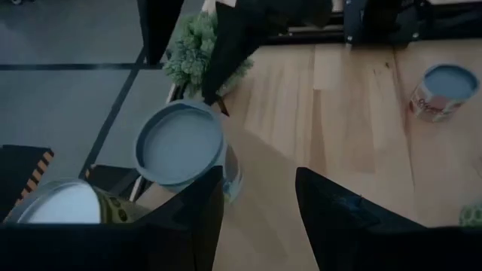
The left-right offset of the blue-grey can @ x=181, y=143 with respect to the end effector is 5.2cm left.
Measured against the claw, the white-topped can @ x=61, y=205 lies left.
Counting only the direction the gripper points, the white-topped can @ x=61, y=205 is ahead of the jaw tips by 2.5cm.
The approach depth from the fingertips to the blue-grey can @ x=181, y=143 is about 5.8cm.
For the jaws to point directly at the white-topped can @ x=61, y=205, the camera frame direction is down.
